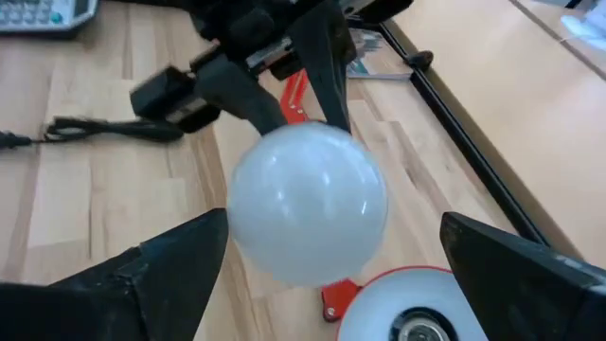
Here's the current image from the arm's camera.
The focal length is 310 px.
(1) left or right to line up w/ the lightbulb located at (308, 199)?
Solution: Left.
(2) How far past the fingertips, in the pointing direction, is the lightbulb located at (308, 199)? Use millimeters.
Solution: Approximately 10 millimeters.
